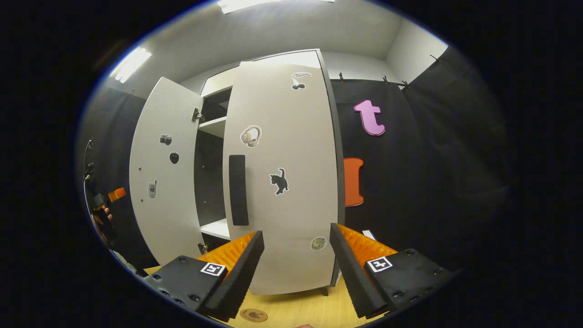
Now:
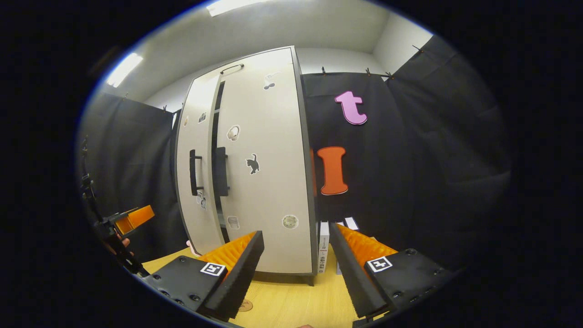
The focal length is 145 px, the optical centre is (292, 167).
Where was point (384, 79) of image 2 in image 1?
[401, 88]
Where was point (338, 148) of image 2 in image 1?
[356, 160]
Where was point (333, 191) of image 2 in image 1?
[350, 203]
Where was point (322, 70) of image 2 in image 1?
[340, 76]
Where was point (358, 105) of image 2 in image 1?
[376, 114]
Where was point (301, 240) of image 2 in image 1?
[326, 258]
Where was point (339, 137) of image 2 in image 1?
[358, 148]
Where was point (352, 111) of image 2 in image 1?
[370, 121]
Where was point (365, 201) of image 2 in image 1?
[379, 213]
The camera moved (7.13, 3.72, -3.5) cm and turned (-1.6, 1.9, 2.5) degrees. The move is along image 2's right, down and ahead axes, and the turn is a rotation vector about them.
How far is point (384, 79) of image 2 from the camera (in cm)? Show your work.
Same point in image 1: (401, 88)
Lens distortion: too large to triangulate
Estimated depth ≈ 83.8 cm
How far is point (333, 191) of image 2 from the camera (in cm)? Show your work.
Same point in image 1: (350, 203)
Lens distortion: too large to triangulate
Estimated depth ≈ 83.1 cm
